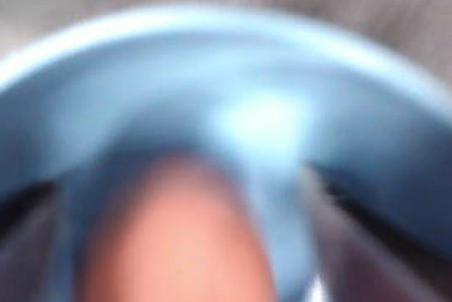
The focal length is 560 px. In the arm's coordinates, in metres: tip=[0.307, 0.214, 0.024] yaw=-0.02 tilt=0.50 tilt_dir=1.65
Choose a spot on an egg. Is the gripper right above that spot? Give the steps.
Egg: at (173, 271)
Where the gripper would land: (185, 191)
Error right in the image: about -0.001 m
Error up in the image: about -0.013 m
Image right, in the arm's axes = (cos(yaw), sin(yaw)) = (cos(-0.02), sin(-0.02)) = (1.000, -0.020)
Image up, in the arm's axes = (-sin(yaw), cos(yaw)) = (0.020, 1.000)
Move = error right * image right + error up * image up = -0.001 * (1.000, -0.020) + (-0.013) * (0.020, 1.000) = (-0.001, -0.013) m
Goal = tip + move = (0.307, 0.214) + (-0.001, -0.013) = (0.306, 0.201) m
Distance to move = sqrt((-0.001)^2 + (-0.013)^2) = 0.013 m
Lined up (within 0.02 m)? 0.013 < 0.02, so yes
